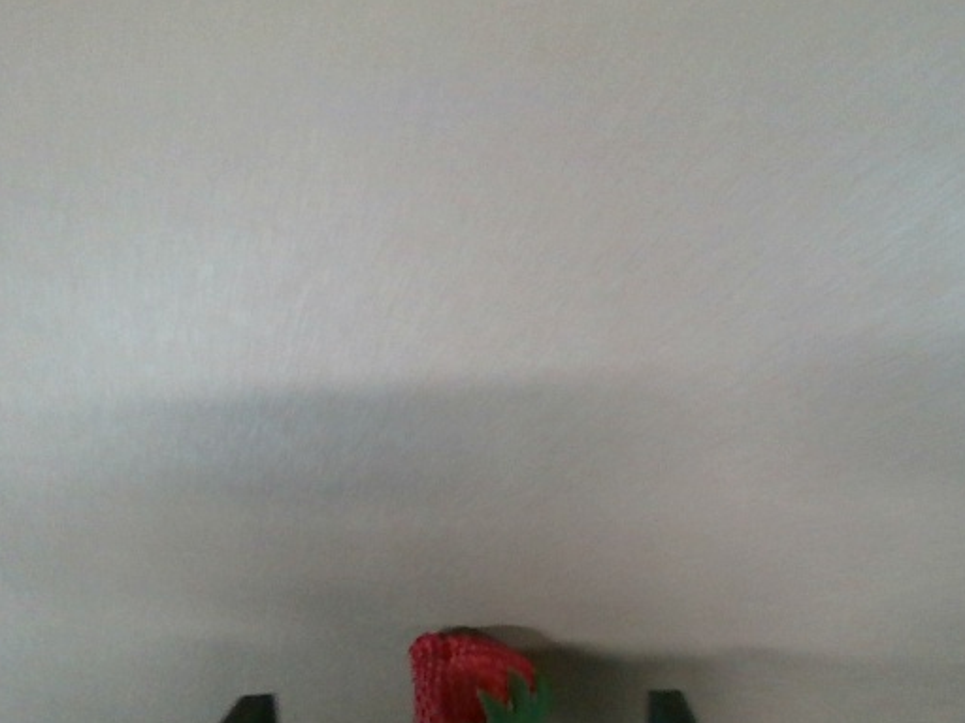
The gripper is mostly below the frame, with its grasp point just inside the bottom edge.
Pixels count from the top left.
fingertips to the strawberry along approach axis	0.3 inches
